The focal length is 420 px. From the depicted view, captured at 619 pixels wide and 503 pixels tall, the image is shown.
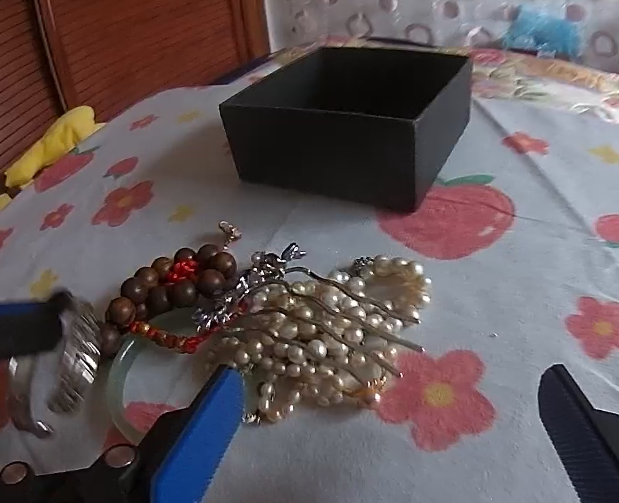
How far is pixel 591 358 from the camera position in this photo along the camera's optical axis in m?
0.137

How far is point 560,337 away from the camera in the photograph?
149 mm

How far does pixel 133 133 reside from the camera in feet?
1.328

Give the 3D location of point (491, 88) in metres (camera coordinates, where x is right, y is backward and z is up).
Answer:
(0.495, -1.035, 0.469)

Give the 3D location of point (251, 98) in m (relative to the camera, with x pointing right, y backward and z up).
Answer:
(-0.041, -0.263, 0.100)

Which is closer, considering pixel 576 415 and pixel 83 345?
pixel 576 415

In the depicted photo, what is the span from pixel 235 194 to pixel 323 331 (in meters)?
0.144

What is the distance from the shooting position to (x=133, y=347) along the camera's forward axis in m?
0.183

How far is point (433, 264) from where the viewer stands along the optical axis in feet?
0.638

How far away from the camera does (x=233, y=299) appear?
17.5 centimetres

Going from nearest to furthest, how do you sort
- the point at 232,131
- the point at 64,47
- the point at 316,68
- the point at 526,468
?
1. the point at 526,468
2. the point at 232,131
3. the point at 316,68
4. the point at 64,47

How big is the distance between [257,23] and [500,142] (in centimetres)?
230.9

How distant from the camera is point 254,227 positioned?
242mm

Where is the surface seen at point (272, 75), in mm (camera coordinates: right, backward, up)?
(-30, -280, 124)

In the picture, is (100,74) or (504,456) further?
(100,74)

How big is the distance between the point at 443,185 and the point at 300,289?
119 mm

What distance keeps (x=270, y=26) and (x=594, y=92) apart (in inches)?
73.74

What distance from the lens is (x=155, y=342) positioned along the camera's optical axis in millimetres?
189

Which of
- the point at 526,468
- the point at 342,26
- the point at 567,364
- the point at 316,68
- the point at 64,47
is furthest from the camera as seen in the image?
the point at 342,26

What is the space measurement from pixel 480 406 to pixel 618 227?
142mm

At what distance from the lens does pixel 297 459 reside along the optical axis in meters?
0.136

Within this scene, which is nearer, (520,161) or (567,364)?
(567,364)

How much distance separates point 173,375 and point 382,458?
0.096m
